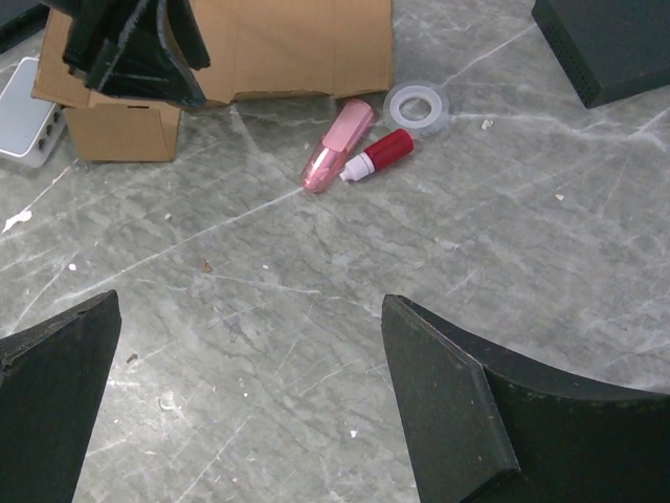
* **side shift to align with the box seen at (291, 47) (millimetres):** right: 26
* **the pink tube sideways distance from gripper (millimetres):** right: 53
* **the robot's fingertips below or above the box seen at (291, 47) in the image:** below
